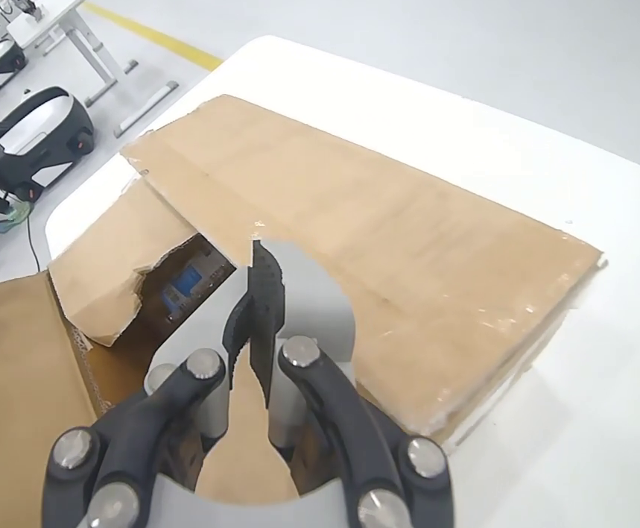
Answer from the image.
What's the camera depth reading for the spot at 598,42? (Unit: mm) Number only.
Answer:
1240
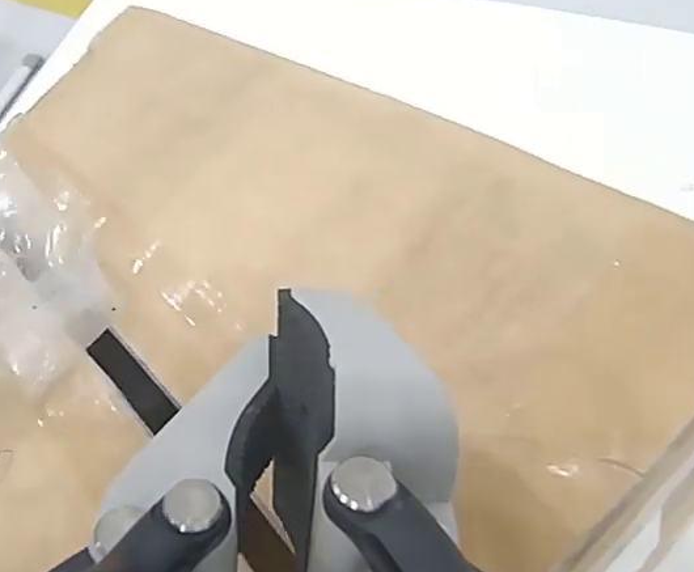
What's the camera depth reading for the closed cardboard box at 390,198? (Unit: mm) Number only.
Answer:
188
